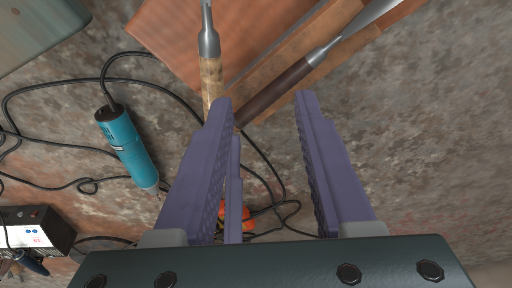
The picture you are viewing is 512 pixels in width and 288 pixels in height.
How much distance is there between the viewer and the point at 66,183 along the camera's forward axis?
0.654 m

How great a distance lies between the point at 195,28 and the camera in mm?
261

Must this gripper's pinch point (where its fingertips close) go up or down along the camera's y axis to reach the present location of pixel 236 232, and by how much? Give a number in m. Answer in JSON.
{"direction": "down", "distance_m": 0.091}

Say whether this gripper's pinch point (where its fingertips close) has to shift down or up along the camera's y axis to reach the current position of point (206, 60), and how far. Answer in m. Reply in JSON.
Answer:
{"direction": "up", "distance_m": 0.034}

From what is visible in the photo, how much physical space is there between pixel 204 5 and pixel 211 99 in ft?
0.210

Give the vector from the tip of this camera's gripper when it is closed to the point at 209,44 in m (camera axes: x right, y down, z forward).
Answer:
(-0.035, -0.042, 0.015)

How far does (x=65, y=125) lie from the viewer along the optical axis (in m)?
0.528

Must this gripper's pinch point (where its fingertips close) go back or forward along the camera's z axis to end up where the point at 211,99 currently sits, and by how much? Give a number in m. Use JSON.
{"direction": "forward", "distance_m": 0.042}

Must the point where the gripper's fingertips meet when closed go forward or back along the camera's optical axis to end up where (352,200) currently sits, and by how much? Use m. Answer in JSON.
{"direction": "back", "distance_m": 0.083}

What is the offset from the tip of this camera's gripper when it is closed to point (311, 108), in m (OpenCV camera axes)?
(0.023, 0.005, -0.028)

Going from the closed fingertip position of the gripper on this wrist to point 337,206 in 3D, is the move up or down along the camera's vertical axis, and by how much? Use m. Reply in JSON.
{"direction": "down", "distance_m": 0.041}

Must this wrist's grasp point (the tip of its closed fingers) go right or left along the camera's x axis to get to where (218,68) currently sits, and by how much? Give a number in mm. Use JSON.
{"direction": "left", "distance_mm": 31}

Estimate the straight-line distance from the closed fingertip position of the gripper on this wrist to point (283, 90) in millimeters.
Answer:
100

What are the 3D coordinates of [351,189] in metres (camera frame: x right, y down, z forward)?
(0.030, 0.014, 0.088)

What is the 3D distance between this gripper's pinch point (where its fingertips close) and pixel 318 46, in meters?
0.108

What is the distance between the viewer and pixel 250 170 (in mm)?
621

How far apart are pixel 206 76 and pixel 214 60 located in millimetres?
13

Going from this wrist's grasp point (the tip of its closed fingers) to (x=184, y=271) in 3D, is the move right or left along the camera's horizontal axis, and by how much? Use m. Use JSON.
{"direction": "left", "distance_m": 0.020}

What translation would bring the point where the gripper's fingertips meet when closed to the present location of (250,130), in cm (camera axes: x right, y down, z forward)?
(-1.5, -0.4, 37.6)
